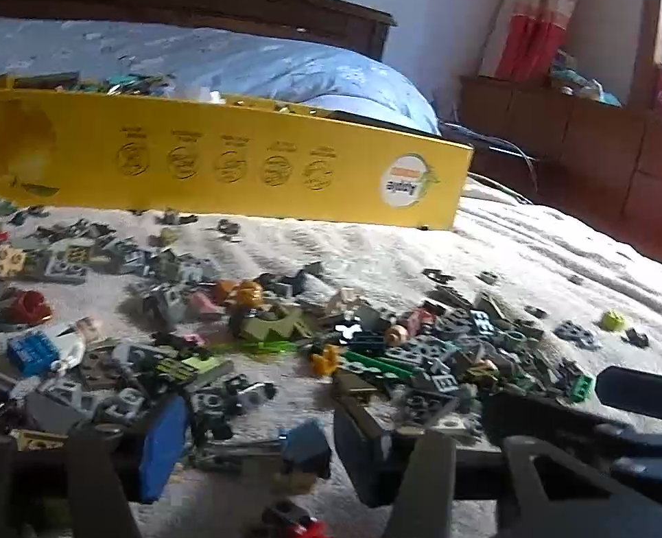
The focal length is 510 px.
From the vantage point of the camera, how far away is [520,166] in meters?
1.695

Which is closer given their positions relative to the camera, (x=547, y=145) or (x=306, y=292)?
(x=306, y=292)

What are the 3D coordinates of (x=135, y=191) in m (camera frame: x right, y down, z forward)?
(-0.156, -0.063, 0.387)

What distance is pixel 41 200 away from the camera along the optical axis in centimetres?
35.3

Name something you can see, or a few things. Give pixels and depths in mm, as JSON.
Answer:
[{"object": "bed", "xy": [579, 259], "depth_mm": 530}]

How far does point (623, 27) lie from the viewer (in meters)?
1.916

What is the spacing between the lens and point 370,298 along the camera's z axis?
1.019 feet

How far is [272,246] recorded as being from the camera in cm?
36.5

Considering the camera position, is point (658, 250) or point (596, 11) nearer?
point (658, 250)

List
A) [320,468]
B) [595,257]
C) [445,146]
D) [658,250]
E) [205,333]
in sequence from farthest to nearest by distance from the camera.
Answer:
[658,250]
[595,257]
[445,146]
[205,333]
[320,468]

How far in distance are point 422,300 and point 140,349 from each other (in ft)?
0.635

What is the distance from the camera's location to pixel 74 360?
0.175 meters

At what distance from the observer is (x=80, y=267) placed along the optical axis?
245 millimetres

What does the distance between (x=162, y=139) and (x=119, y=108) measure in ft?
0.142

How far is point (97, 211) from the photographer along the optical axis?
371 mm

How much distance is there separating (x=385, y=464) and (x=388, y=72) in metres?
1.725

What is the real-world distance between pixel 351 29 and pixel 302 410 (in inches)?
89.66

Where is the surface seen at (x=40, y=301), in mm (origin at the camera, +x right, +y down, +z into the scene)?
(-124, 14, 195)
